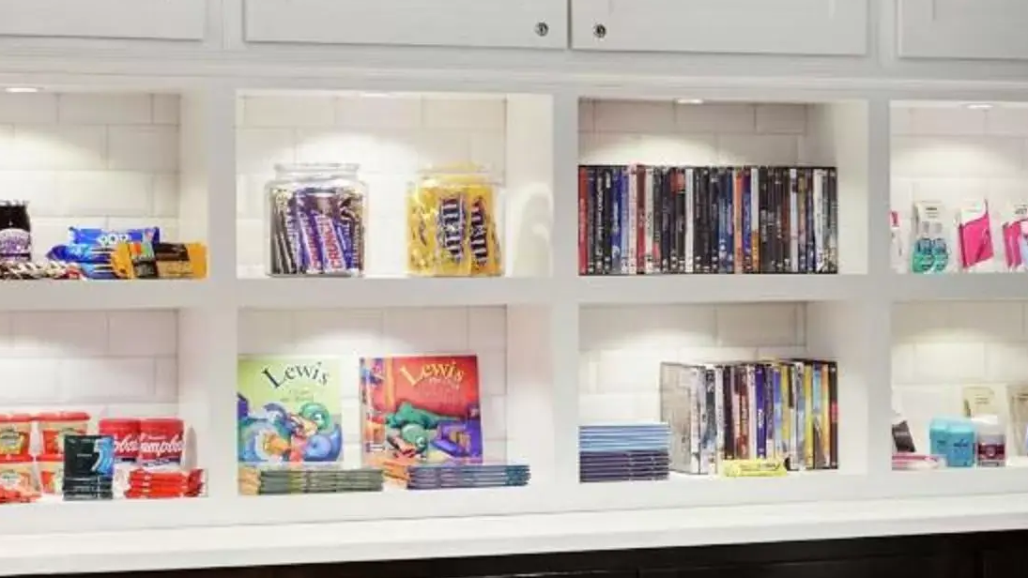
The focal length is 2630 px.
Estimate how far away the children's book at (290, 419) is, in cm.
467.2
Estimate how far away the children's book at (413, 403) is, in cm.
476.2
